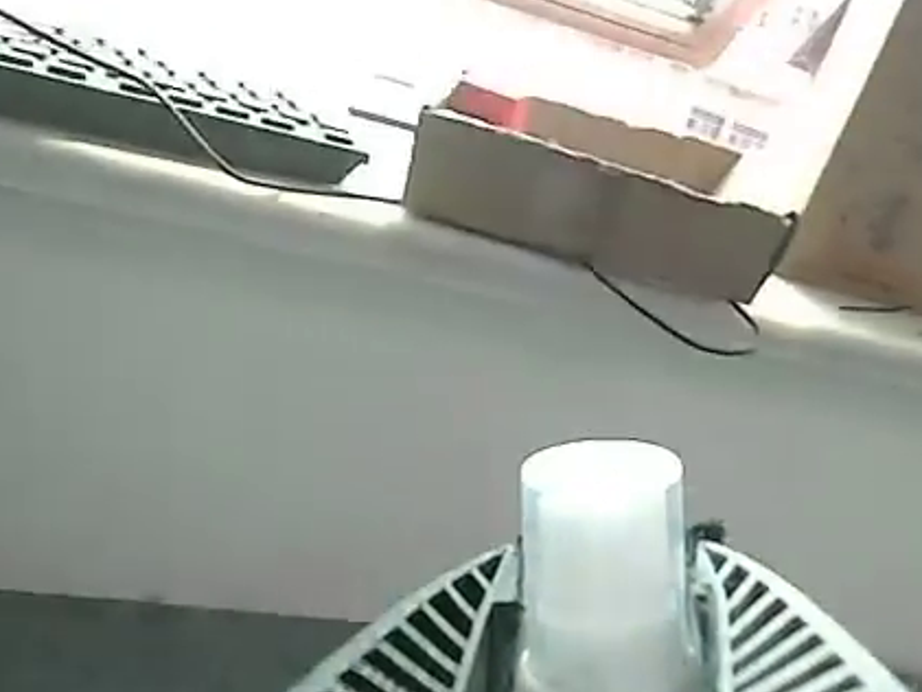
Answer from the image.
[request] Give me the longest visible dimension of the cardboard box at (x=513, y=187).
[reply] 17.9 centimetres
